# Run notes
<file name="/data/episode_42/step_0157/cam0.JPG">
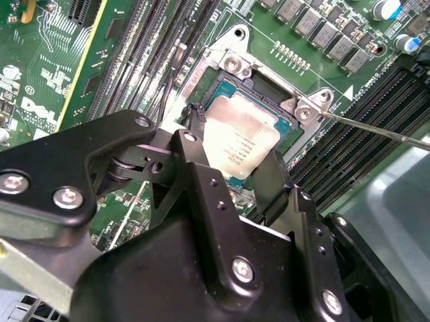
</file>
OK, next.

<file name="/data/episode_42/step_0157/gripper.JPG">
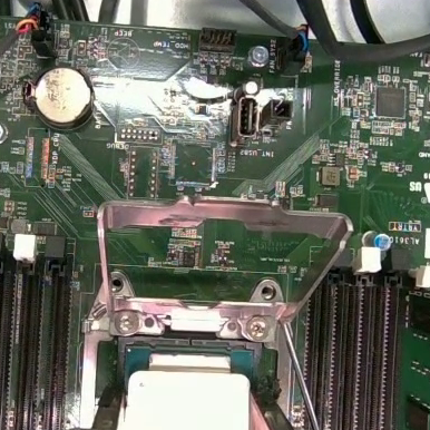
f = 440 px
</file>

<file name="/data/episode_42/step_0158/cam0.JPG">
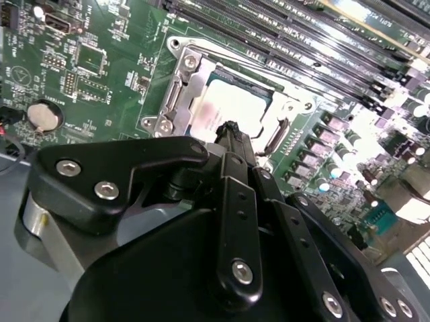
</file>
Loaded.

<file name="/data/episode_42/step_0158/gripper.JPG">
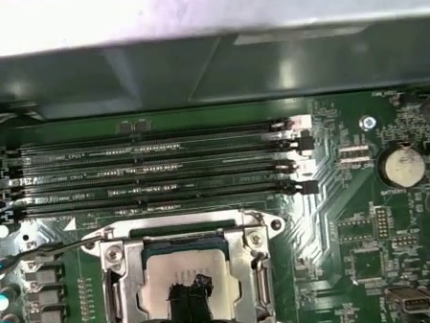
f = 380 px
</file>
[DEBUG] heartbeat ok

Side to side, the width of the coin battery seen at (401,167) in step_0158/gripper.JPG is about 2.3cm.
